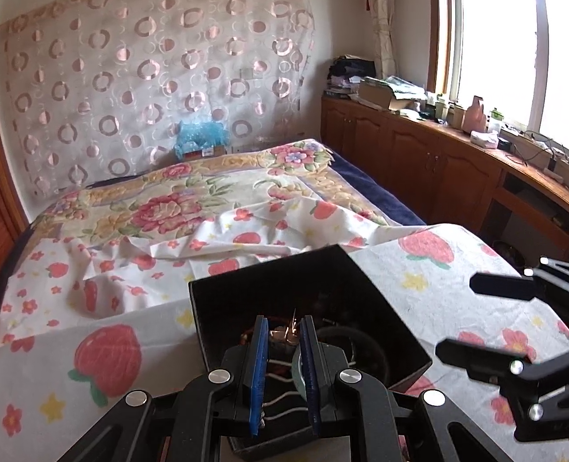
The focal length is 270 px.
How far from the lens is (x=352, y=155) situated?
1.92 m

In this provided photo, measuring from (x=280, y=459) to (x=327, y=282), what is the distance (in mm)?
150

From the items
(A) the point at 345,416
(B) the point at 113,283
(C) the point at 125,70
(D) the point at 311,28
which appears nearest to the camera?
(A) the point at 345,416

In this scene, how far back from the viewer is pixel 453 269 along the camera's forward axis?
283 mm

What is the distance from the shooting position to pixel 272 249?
712 mm

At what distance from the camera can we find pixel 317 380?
0.07m

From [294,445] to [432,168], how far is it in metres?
1.48

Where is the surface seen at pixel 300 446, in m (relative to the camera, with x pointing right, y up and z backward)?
(0.011, -0.143, -0.140)

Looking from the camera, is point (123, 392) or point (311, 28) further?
point (311, 28)

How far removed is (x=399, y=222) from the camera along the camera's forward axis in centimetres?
87.2

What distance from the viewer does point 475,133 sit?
3.354 feet

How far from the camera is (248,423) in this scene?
0.189 feet

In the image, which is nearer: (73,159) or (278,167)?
(278,167)

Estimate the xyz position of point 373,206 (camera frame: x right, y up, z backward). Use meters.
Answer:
(0.320, 0.091, -0.947)

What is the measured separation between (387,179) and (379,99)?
527mm

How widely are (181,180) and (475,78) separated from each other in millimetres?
1916

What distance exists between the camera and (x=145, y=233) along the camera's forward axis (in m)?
0.81

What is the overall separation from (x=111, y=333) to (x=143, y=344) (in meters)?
0.04

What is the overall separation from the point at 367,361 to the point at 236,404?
0.486ft

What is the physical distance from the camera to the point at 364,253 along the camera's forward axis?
0.31 metres

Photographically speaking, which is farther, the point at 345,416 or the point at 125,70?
the point at 125,70

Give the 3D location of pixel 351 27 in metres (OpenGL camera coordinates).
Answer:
(0.544, 1.698, -1.738)

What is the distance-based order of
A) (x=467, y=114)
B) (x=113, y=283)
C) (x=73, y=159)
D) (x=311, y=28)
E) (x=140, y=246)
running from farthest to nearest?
(x=311, y=28) > (x=73, y=159) > (x=467, y=114) > (x=140, y=246) > (x=113, y=283)
